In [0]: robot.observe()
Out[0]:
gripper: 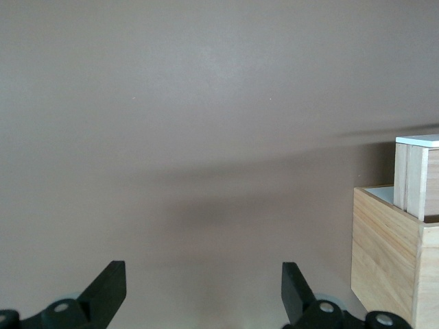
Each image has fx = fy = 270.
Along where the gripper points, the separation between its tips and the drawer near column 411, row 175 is 26 cm.
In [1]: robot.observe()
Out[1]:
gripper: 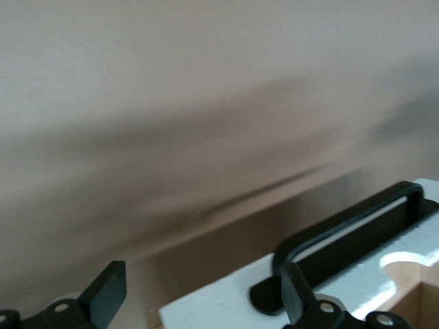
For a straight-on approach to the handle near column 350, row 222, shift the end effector 11 cm to the right and 1 cm up.
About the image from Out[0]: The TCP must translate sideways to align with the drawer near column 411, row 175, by 31 cm to the right.
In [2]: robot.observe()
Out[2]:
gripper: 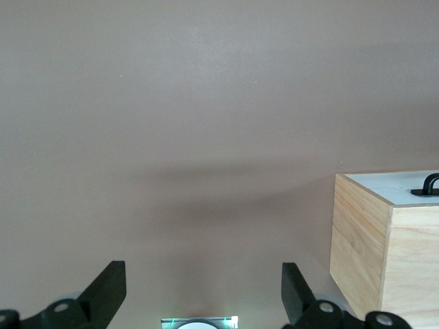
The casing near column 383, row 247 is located 38 cm from the end effector's fingertips.
